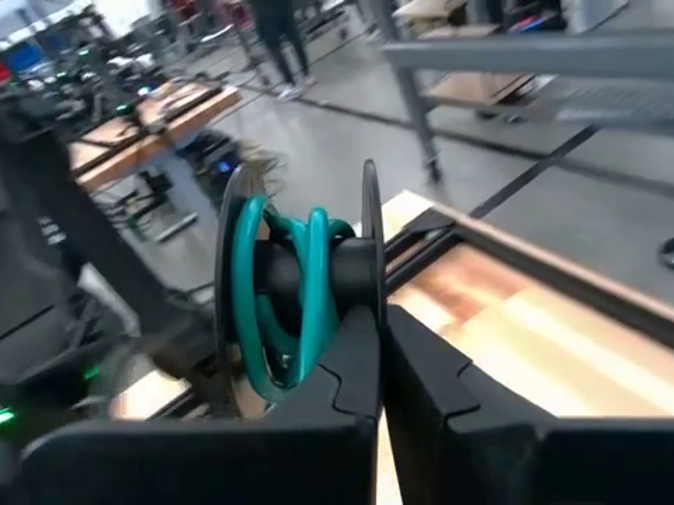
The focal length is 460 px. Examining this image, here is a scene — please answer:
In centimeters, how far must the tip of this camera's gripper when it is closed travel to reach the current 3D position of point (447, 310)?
47.0

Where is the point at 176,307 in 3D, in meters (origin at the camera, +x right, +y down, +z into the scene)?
(-0.172, 0.059, 0.481)

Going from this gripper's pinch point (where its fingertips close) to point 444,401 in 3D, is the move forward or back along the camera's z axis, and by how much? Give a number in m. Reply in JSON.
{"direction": "back", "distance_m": 0.046}

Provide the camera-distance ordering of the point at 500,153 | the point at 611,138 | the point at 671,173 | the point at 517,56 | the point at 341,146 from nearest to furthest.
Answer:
1. the point at 517,56
2. the point at 671,173
3. the point at 611,138
4. the point at 500,153
5. the point at 341,146

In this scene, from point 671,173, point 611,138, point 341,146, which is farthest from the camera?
point 341,146

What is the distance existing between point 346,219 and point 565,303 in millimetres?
1876

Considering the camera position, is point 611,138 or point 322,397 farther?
point 611,138

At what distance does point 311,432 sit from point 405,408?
48 millimetres

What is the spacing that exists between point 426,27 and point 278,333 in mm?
1998

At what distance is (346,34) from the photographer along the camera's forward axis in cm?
509.5

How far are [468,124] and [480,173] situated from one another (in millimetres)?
546

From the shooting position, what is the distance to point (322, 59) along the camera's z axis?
5.04 meters

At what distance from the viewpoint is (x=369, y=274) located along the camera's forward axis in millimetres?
109

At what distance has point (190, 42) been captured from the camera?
491.8 cm

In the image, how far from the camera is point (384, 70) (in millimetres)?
3901

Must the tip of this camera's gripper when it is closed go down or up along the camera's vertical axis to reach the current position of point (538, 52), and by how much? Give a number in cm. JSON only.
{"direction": "up", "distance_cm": 58.4}

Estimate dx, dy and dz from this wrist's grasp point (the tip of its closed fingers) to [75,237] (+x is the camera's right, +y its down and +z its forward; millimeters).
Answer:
(-256, -31, 311)

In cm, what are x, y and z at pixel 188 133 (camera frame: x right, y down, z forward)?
(-61.0, -48.9, 184.8)

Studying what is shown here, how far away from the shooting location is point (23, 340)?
0.24 meters

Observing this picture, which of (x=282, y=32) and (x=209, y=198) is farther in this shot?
(x=282, y=32)

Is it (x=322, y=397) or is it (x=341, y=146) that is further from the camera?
(x=341, y=146)

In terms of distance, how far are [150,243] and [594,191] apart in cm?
257.0

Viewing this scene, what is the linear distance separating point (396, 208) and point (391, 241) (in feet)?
0.37

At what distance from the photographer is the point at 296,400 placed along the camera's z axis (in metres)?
0.06

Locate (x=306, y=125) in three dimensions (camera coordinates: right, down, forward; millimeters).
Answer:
(-244, -1032, 3659)

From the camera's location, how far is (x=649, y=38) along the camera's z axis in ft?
3.35

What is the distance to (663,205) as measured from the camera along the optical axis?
1.57 meters
